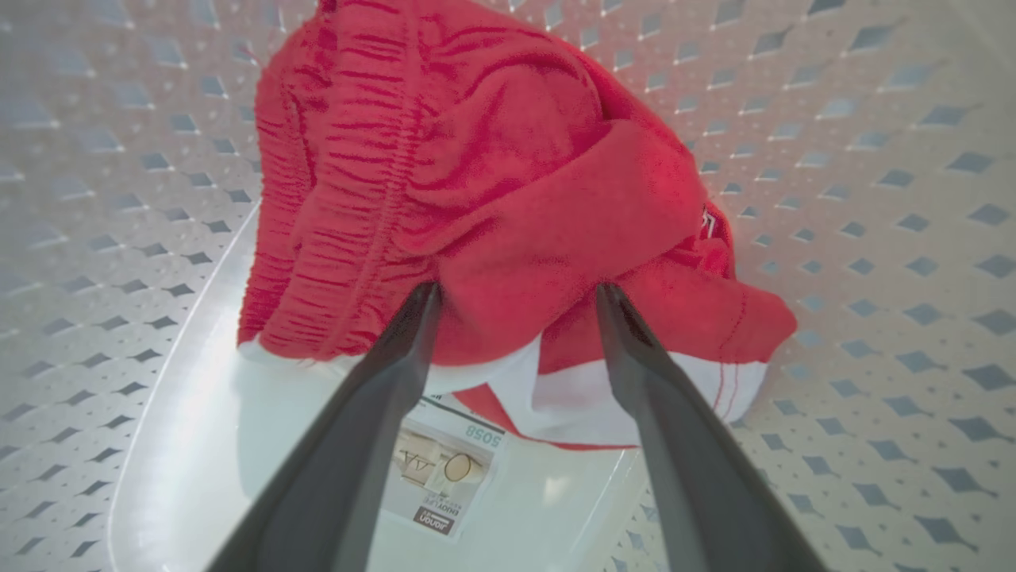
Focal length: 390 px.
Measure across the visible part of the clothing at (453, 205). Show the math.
Real size ≈ 17.0 cm
Opposite edges: (261, 148), (784, 304)
Apparent size = √((784 - 261)² + (304 - 148)²) = 546 px
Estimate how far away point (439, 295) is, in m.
0.104
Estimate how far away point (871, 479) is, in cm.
10.3
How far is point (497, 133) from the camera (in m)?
0.097
